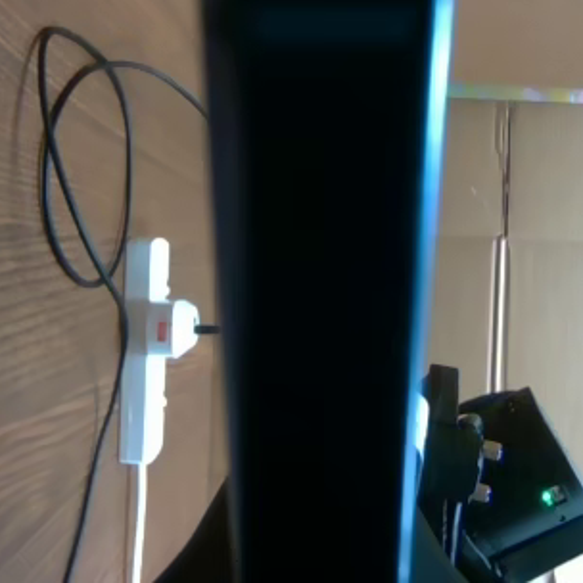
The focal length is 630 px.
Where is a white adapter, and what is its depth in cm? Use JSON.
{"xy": [163, 321], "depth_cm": 54.8}
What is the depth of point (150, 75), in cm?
60.9
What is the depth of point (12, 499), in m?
0.380
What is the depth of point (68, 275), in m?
0.444
